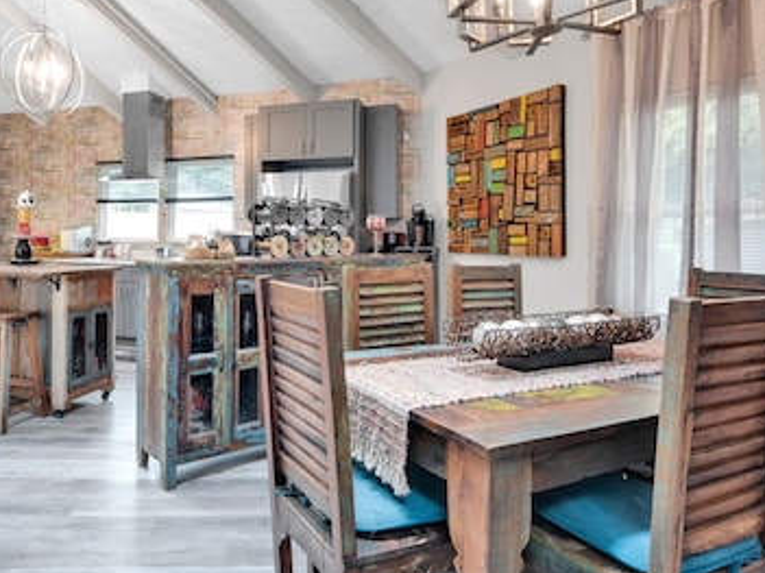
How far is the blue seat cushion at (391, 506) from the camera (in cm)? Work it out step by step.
Edge pixels: (353, 498), (446, 498)
Actual size ≈ 21.8 cm
Apparent size = 446 - 353 = 93 px
Focal length ≈ 620 px
Distance from the camera = focal length * actual size / apparent size = 620 * 21.8 / 93 = 145.3 cm
